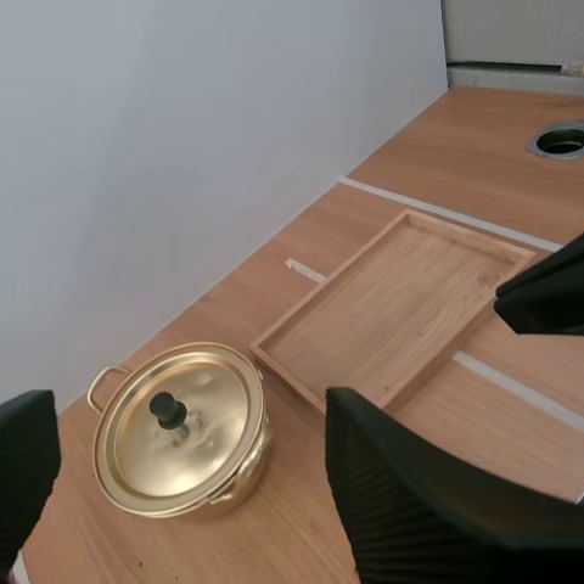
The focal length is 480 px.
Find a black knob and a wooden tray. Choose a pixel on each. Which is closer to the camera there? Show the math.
Black knob: at (168, 410), depth: about 40.8 cm
Wooden tray: at (380, 327), depth: about 49.2 cm
Depths: 40.8 < 49.2
Answer: black knob
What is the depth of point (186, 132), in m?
0.54
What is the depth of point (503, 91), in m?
0.71
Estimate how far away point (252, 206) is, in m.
0.64
